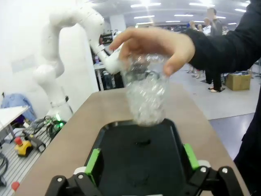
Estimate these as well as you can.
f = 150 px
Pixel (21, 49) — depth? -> 1.71 m.
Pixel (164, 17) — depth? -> 5.09 m.
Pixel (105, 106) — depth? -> 0.73 m.
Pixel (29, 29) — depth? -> 1.60 m.
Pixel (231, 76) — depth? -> 2.75 m.
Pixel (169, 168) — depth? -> 0.33 m.
